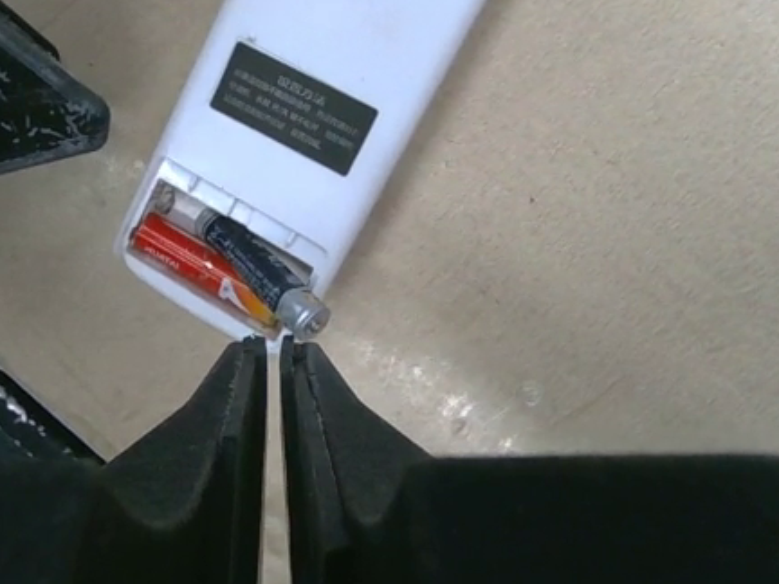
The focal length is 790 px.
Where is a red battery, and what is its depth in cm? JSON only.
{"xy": [161, 242], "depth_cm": 20.1}
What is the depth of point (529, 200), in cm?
18.8
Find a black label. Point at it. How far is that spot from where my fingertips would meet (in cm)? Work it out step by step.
Where the fingertips would meet: at (275, 347), depth ≈ 14.8 cm
Black label: at (284, 103), depth ≈ 18.2 cm
Forward = object depth - fingertip depth = 18.2 - 14.8 = 3.4 cm
Right of the fingertips ≈ 0.2 cm
Down from the fingertips ≈ -5.1 cm
Straight-line distance = sqrt(forward^2 + right^2 + down^2) = sqrt(3.4^2 + 0.2^2 + (-5.1)^2) = 6.1 cm
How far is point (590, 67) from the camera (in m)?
0.181
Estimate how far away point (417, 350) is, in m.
0.201
